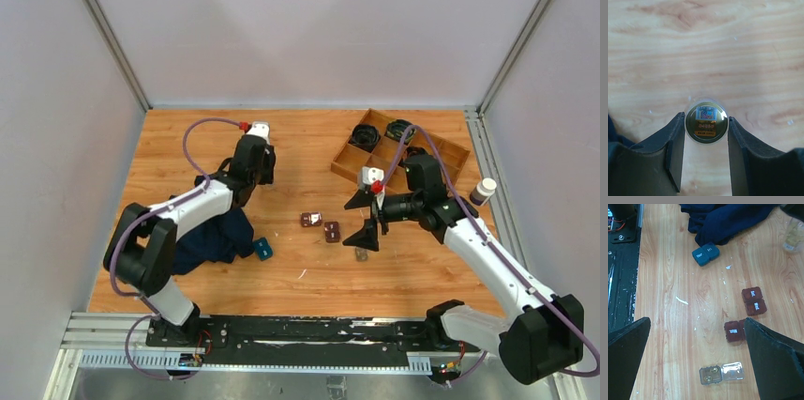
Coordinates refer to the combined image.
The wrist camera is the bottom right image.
My fingers vs the dark blue cloth at (729,216): how far apart, left to right (cm)? Use signs: + is left.
Answer: -6.6
Find: distance between gripper tips and the small grey box at (711,374). In cm, please.
Answer: 17.8
from the fingertips, is the teal double box at (705,253) under 10 centimetres away
Answer: no
Does the TCP fall short of the dark blue cloth at (729,216) after 21 centimetres along its heading?
Answer: yes
